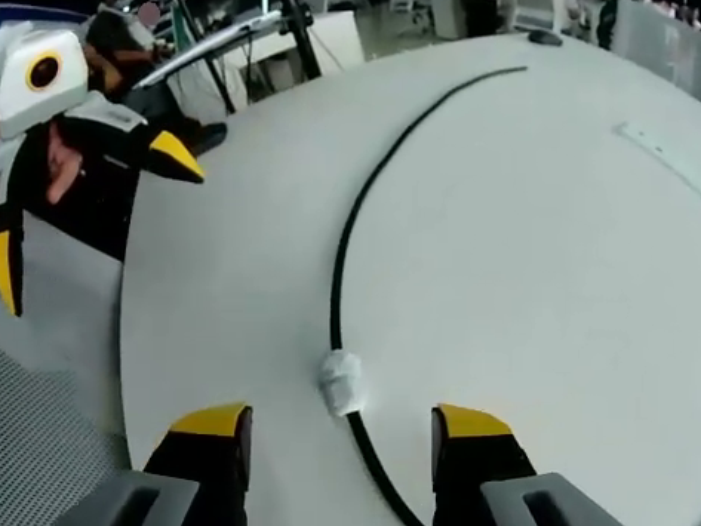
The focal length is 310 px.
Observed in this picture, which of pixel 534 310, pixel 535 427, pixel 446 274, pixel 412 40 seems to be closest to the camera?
pixel 535 427

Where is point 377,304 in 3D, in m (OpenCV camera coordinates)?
(0.016, 0.025, 0.190)

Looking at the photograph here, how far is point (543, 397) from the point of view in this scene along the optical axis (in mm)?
130

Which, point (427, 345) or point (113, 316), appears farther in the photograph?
point (113, 316)

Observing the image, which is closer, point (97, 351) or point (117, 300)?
point (97, 351)

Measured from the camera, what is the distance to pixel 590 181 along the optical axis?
0.715 ft

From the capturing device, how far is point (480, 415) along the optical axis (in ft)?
0.279

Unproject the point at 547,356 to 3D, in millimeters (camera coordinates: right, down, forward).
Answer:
(110, 52, 143)

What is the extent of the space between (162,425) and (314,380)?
0.109 meters

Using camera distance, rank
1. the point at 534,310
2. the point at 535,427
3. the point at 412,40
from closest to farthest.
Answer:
the point at 535,427 → the point at 534,310 → the point at 412,40

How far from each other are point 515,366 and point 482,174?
17.0 centimetres

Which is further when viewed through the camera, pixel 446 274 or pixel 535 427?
pixel 446 274

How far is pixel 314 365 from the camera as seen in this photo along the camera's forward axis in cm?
17.1

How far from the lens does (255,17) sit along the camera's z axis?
0.383 metres

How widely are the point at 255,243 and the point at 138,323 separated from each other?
12.5 centimetres

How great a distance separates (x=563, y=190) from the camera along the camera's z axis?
0.217 meters

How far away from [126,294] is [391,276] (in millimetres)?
245

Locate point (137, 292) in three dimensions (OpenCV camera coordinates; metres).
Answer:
(-0.197, 0.029, 0.242)

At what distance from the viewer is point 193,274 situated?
0.788ft

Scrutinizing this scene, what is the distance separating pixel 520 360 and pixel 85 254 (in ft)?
1.280

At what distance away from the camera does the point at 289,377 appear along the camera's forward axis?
16.9 cm

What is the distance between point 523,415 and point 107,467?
0.891 ft

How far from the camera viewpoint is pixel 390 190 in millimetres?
256
